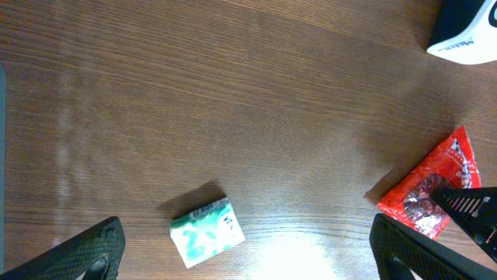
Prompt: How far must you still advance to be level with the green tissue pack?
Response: Roughly 13.8 centimetres.

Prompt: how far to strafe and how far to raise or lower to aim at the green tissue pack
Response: Left 4.7 centimetres, down 14.6 centimetres.

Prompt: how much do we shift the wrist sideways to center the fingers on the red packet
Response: Right 27.8 centimetres.

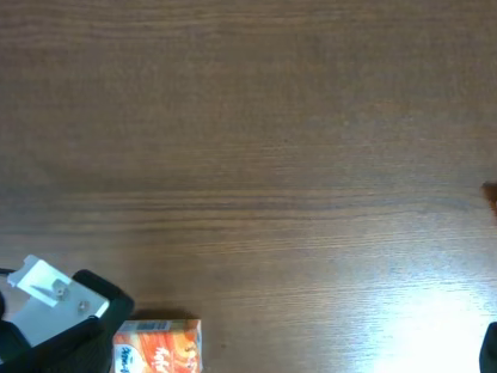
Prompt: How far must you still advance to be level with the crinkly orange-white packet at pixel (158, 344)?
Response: Roughly 18.3 centimetres.

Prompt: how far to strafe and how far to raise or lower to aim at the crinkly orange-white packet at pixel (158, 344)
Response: Left 12.0 centimetres, down 18.5 centimetres.

